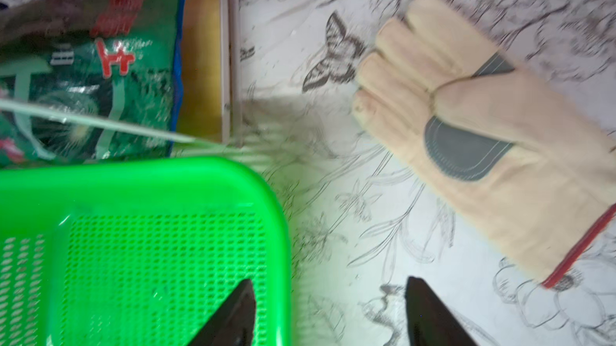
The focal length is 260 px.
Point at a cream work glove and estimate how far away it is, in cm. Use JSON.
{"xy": [503, 158], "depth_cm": 23.5}
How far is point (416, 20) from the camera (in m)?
0.26
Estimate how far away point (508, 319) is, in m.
0.23
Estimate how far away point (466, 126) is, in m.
0.24
